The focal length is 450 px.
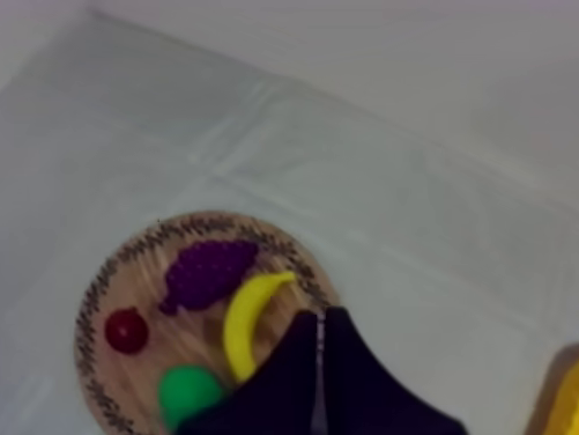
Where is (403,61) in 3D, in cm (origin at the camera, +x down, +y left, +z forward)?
(-20.2, -14.4, 54.2)

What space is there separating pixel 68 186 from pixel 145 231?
0.17 meters

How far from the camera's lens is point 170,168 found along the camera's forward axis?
1.886 feet

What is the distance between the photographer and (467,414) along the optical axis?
0.41 m

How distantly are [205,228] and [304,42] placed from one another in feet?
0.98

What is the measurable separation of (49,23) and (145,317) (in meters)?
0.62

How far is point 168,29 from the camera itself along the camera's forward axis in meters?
0.71

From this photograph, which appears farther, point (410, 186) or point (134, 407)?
point (410, 186)

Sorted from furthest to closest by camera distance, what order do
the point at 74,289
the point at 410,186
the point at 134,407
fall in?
the point at 410,186 → the point at 74,289 → the point at 134,407

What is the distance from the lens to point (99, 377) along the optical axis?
1.351 ft

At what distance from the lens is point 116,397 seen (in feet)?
1.33

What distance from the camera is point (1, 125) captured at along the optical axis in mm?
646

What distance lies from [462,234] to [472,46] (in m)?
0.23

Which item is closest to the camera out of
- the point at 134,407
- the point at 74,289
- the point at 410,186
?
the point at 134,407

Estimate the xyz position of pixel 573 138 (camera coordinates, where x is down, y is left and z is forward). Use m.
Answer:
(-0.102, -0.355, 0.477)

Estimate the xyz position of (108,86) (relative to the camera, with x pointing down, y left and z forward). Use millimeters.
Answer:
(-211, 298, 666)

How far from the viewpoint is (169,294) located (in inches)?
18.31

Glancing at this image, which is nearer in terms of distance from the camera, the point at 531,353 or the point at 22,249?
the point at 531,353

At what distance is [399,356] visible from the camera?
452 mm

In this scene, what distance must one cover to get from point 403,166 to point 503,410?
1.082ft

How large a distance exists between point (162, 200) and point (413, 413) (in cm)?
51.8

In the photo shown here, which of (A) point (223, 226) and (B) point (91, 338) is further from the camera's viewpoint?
(A) point (223, 226)

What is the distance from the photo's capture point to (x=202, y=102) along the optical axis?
628 millimetres
